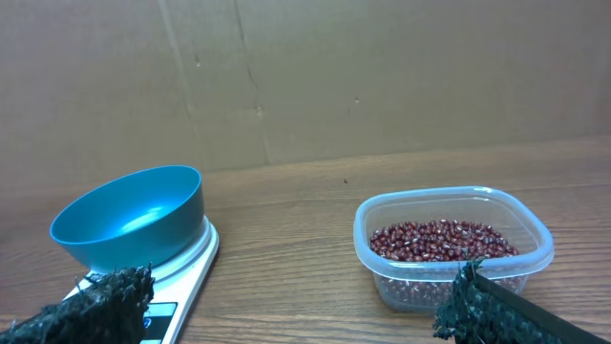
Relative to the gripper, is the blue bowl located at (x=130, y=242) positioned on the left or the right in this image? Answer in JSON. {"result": "left"}
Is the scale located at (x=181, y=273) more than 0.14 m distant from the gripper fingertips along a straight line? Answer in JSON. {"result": true}
